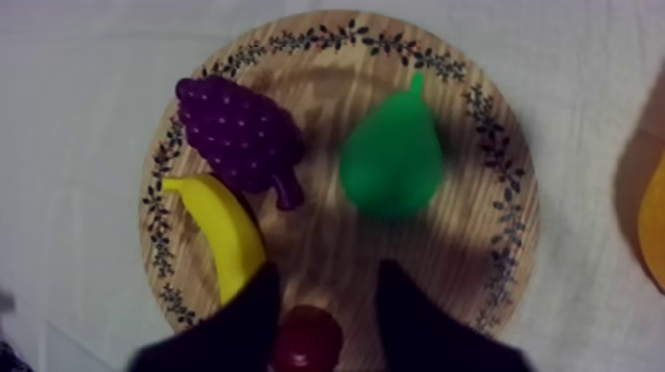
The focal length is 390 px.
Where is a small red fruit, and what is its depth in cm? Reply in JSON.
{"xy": [309, 336], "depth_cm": 22.8}
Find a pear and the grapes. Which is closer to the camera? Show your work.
Pear: pixel (391, 160), depth ≈ 20.8 cm
Grapes: pixel (237, 134), depth ≈ 23.6 cm
Comparison: 20.8 < 23.6
Answer: pear
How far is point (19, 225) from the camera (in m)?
0.341
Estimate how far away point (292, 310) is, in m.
0.263
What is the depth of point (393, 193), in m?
0.211
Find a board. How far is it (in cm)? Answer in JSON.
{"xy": [500, 247], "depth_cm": 23.6}
